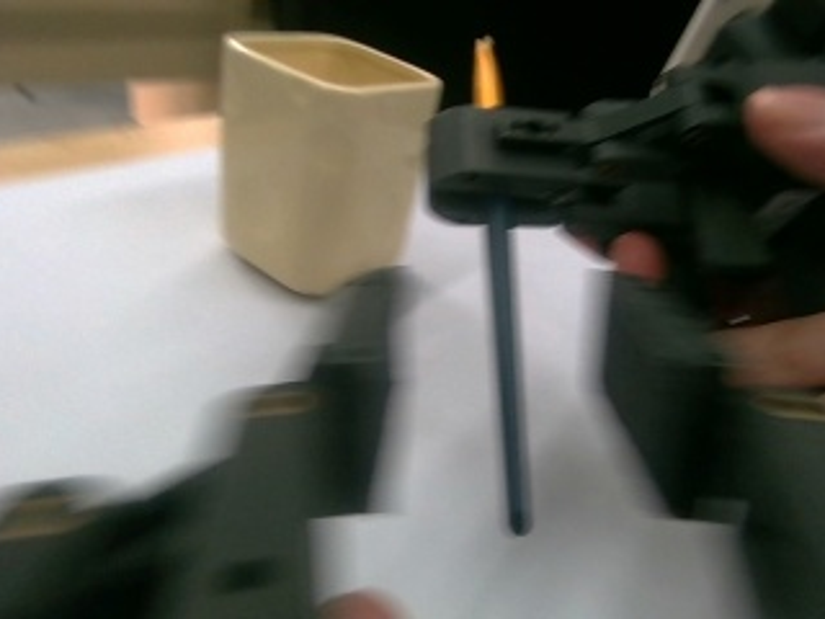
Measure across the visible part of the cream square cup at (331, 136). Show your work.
True size ~ 13.7 cm
Endpoints: (331, 37), (331, 290)
Size in pixels = 290 - 37 = 253 px
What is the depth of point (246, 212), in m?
0.28
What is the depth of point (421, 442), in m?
0.23
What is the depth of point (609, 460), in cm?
24.3
